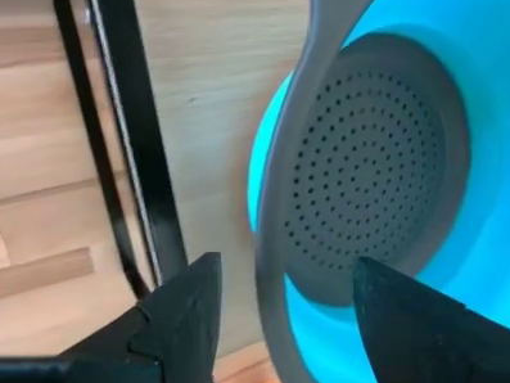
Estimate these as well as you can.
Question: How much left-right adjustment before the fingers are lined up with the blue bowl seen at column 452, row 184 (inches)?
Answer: right 4.1

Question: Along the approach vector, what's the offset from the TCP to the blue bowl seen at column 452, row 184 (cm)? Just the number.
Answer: 13.0

